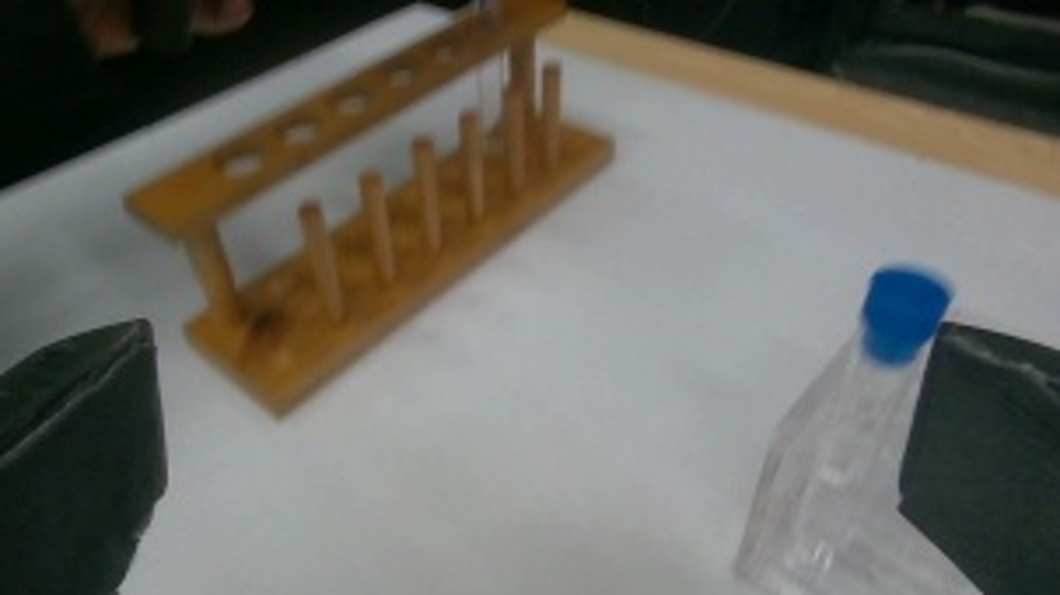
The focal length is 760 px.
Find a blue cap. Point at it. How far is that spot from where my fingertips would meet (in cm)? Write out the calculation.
Where the fingertips would meet: pixel (513, 365), depth ~ 11.2 cm
Blue cap: pixel (904, 306), depth ~ 16.3 cm
Forward = object depth - fingertip depth = 16.3 - 11.2 = 5.1 cm
Right of the fingertips ~ 8.9 cm
Down from the fingertips ~ -0.9 cm
Distance = sqrt(forward**2 + right**2 + down**2) = sqrt(5.1**2 + 8.9**2 + (-0.9)**2) = 10.3 cm
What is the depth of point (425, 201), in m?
0.332
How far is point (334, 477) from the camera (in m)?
0.285
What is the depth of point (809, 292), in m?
0.335
